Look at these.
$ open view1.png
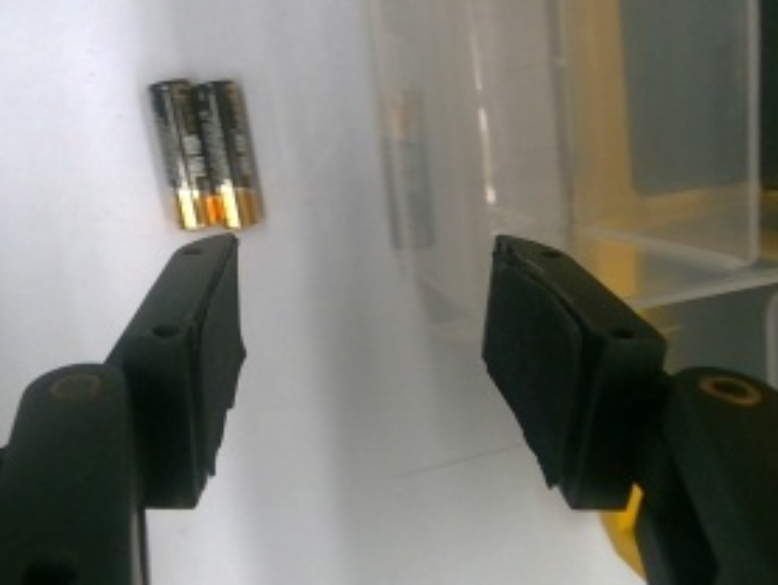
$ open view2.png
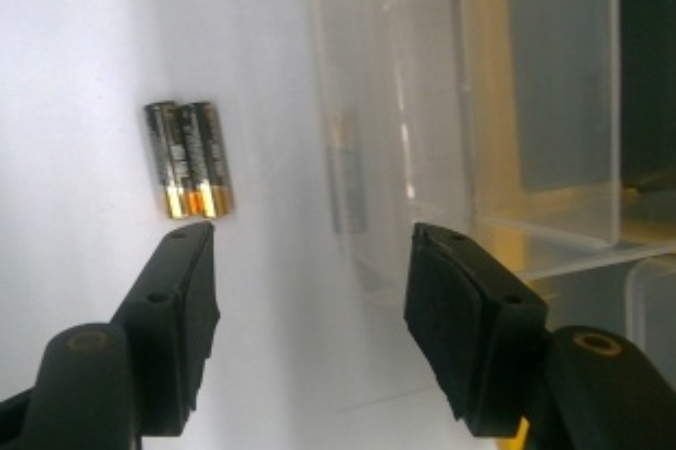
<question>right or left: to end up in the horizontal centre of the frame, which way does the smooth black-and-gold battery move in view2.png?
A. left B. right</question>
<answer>B. right</answer>
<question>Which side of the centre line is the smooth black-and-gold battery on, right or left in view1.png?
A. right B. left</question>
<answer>B. left</answer>
